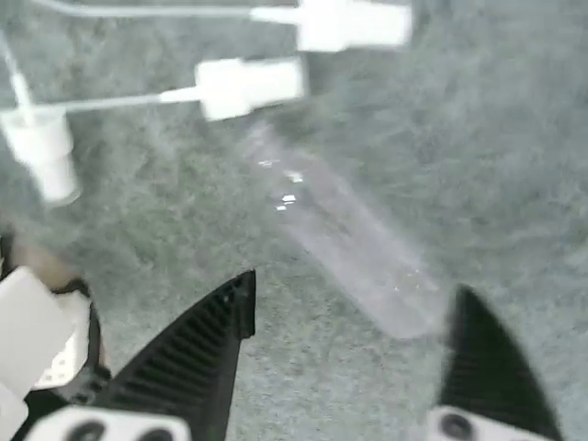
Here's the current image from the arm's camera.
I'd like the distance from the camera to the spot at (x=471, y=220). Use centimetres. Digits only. 20.3
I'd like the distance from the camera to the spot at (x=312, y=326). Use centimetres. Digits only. 23.0
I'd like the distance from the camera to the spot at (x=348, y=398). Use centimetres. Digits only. 24.9
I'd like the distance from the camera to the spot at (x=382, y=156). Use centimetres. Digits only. 19.3
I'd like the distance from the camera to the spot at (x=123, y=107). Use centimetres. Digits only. 18.7
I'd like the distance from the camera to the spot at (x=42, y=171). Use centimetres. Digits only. 18.4
